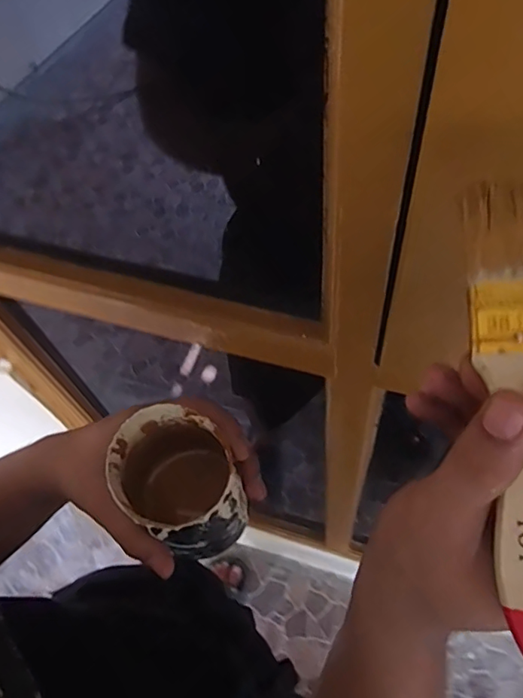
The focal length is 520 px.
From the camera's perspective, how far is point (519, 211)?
0.579ft

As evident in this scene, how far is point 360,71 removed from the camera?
23.8 centimetres

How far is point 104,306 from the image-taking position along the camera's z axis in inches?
19.02

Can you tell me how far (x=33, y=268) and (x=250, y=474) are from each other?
0.309m

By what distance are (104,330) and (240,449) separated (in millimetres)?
567

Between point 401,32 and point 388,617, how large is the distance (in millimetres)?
254

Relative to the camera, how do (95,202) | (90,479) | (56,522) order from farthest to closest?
1. (95,202)
2. (56,522)
3. (90,479)

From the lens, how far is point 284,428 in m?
1.556

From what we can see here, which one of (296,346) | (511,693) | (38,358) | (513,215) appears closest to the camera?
(513,215)

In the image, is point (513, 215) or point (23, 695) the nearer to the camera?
point (513, 215)

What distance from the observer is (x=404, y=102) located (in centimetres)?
24.3

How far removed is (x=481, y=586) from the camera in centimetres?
17.5

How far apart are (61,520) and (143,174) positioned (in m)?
1.659

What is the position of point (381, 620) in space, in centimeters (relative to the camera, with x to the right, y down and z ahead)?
(5.2, 11.7, 22.4)

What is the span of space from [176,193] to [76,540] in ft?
5.096

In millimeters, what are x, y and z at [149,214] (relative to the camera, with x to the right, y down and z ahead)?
(-513, -618, 2423)

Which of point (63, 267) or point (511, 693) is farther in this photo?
point (511, 693)

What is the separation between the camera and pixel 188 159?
0.714m

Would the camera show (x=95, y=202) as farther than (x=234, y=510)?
Yes

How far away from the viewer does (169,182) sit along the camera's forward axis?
2.470 m

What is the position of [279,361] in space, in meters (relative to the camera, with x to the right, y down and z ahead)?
(0.016, 0.011, 0.467)

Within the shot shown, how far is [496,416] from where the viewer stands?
0.523 ft

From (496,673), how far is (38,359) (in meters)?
1.252
